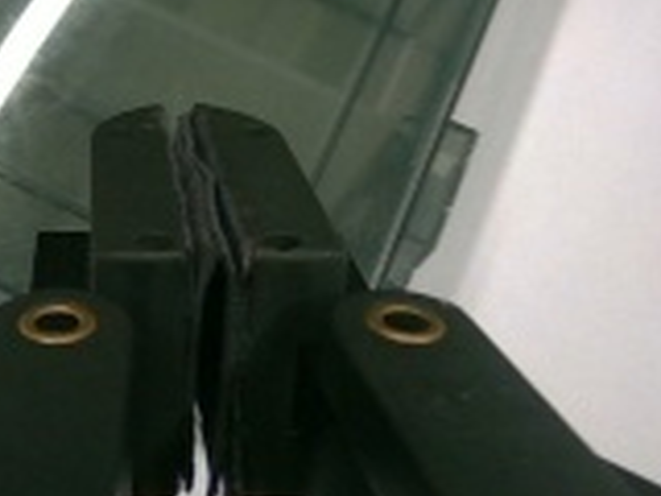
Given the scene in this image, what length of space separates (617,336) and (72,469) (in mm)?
145

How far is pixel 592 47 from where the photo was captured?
0.210 meters

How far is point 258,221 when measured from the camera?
0.088 m

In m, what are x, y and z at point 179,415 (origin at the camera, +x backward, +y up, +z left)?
(-0.083, -0.016, 0.014)

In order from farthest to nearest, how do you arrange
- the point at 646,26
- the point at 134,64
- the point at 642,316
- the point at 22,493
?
the point at 646,26
the point at 642,316
the point at 134,64
the point at 22,493

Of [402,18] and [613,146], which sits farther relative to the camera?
[613,146]

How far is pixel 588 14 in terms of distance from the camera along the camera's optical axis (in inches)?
8.39

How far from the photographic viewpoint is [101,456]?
61 millimetres

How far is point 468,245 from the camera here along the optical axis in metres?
0.184

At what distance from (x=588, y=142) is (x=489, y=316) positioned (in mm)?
46

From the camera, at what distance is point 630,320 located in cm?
18.8

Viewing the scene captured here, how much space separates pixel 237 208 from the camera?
0.089 meters

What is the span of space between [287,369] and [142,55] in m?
0.067

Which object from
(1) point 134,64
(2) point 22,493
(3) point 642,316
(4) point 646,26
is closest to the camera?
(2) point 22,493

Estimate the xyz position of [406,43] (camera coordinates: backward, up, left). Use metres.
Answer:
(-0.136, 0.030, -0.010)

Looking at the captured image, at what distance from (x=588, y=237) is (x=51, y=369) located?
0.469ft

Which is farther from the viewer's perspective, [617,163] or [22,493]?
[617,163]

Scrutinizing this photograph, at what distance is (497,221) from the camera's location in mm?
188

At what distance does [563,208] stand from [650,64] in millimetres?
43

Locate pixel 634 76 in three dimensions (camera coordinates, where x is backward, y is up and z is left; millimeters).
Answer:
(-210, 37, -62)

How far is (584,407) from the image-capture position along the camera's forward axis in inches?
7.04

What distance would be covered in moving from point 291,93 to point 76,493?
0.088 metres

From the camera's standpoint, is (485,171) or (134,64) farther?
(485,171)
